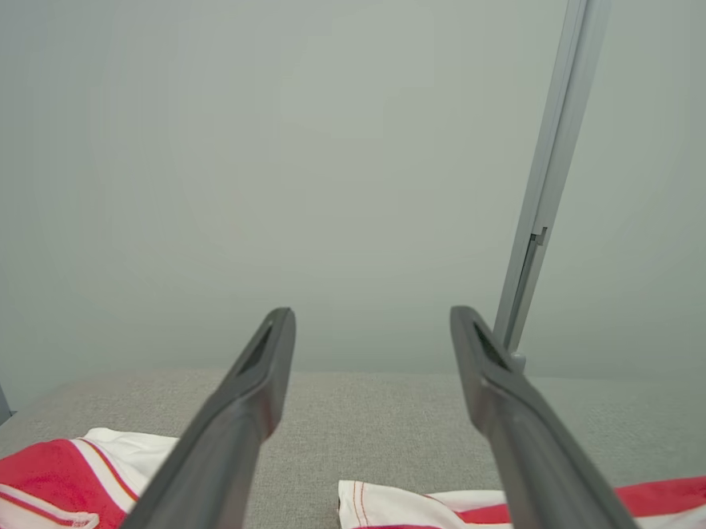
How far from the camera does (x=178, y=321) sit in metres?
0.693

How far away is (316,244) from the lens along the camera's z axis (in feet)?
2.161

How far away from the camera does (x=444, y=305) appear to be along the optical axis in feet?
2.321

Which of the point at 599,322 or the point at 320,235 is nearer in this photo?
the point at 320,235

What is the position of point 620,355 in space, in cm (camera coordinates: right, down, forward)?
(55.2, 18.9, 76.7)

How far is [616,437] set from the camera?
36.4 cm

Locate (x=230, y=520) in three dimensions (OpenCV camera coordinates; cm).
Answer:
(-2.0, 4.1, 6.3)

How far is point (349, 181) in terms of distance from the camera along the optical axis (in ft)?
2.059

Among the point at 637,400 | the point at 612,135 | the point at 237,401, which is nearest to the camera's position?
the point at 237,401

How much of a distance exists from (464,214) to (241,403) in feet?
2.055

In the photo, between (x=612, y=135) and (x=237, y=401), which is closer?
(x=237, y=401)

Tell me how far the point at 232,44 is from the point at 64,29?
220 mm

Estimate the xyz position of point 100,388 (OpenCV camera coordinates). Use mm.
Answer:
(-267, 133, 430)

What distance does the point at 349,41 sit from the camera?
1.835 feet

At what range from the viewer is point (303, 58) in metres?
0.564

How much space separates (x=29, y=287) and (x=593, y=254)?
3.185 ft

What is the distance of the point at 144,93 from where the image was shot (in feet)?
1.865

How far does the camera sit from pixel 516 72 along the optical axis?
1.907 ft

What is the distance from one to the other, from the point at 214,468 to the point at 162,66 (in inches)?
24.79

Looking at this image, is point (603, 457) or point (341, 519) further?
point (603, 457)

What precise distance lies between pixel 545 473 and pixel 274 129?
60.3 centimetres

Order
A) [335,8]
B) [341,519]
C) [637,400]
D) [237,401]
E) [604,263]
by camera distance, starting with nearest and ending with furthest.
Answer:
[237,401] → [341,519] → [637,400] → [335,8] → [604,263]

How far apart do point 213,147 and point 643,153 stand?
2.302ft
